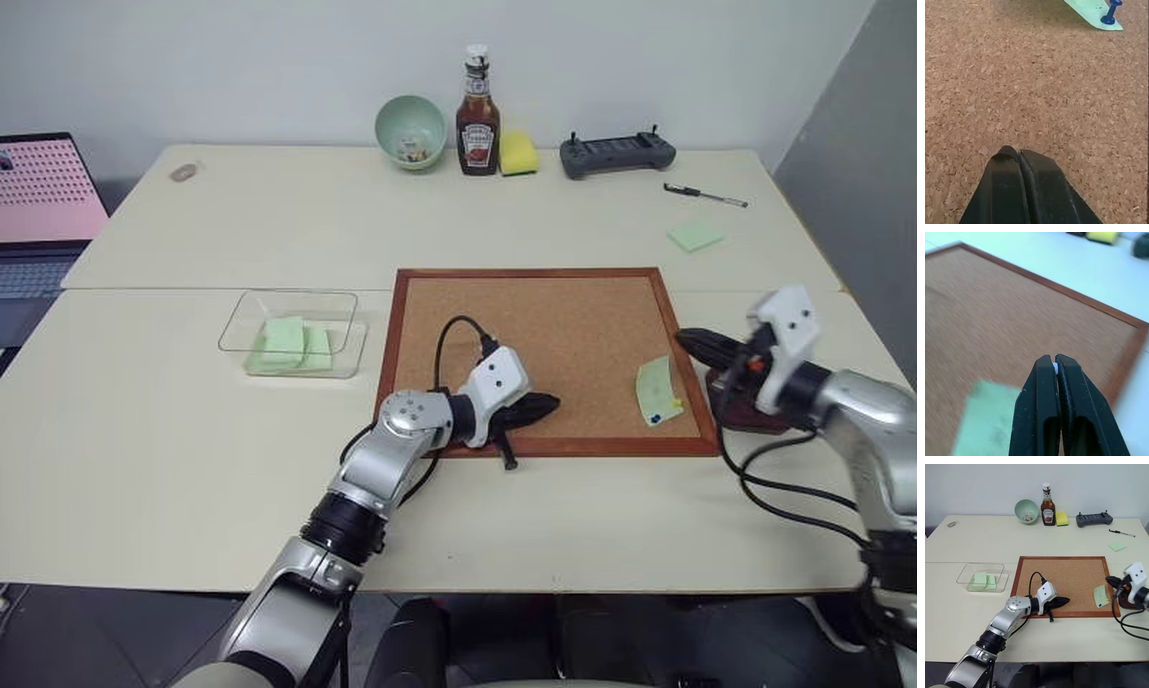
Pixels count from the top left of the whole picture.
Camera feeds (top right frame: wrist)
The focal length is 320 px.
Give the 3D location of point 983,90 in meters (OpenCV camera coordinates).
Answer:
(-0.023, -0.009, 0.134)

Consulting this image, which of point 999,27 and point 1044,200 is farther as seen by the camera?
point 999,27

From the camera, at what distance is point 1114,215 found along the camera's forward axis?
0.327 feet

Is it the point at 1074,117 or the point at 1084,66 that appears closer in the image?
the point at 1074,117

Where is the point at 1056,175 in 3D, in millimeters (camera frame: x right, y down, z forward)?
(5, 16, 83)

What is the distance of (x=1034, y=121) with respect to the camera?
0.409 feet

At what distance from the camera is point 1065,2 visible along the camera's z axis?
19.8 cm

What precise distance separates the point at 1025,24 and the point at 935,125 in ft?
0.277

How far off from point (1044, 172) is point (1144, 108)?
70 millimetres

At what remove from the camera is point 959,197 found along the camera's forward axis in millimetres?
97

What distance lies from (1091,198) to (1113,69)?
0.232 ft

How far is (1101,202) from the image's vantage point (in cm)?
10.3

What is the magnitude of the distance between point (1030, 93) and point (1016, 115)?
0.015 meters

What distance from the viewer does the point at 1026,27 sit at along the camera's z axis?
0.174 m

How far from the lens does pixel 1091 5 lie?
198mm

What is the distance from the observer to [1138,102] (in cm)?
13.9

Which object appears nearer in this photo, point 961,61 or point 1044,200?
point 1044,200
